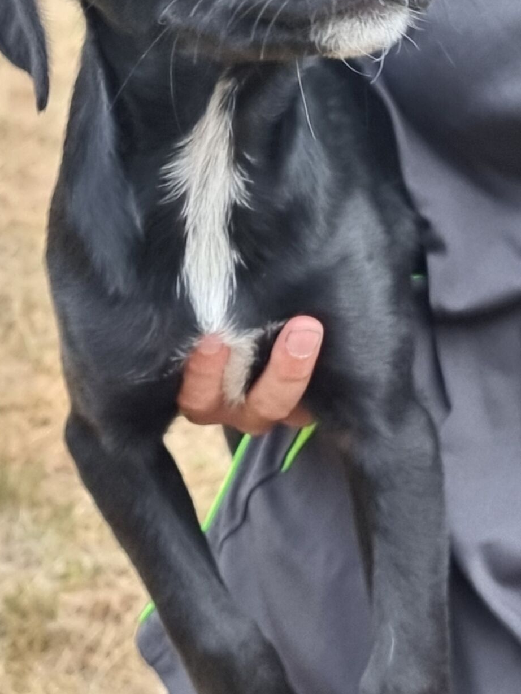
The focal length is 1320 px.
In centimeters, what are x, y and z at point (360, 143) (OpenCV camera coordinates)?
(10, -21, 136)

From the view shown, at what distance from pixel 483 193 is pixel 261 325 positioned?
0.26 m

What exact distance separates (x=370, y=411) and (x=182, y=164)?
0.34 meters

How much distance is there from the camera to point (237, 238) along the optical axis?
4.41 ft

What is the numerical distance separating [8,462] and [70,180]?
1.73 m

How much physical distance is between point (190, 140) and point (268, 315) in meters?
0.22

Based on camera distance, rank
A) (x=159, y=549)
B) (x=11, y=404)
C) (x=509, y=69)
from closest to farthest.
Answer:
(x=509, y=69) → (x=159, y=549) → (x=11, y=404)

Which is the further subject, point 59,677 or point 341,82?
point 59,677

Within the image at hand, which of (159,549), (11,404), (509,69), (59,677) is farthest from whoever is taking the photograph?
(11,404)

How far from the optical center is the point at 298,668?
1336mm

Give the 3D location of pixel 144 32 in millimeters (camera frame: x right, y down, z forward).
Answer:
(-119, -325, 1352)

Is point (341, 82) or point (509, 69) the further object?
point (341, 82)

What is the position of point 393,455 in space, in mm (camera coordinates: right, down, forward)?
(121, 99, 1216)

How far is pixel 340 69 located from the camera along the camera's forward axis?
1.39 m

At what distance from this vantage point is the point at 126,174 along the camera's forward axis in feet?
4.53

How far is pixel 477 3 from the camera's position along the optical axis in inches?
45.2

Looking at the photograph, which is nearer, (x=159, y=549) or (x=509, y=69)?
(x=509, y=69)

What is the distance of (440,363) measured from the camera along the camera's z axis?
1277mm

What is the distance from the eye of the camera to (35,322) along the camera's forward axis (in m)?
3.56

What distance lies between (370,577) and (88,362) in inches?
13.8

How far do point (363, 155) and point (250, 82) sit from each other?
144 millimetres

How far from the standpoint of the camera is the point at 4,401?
10.5 feet

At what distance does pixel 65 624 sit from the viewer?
257 cm
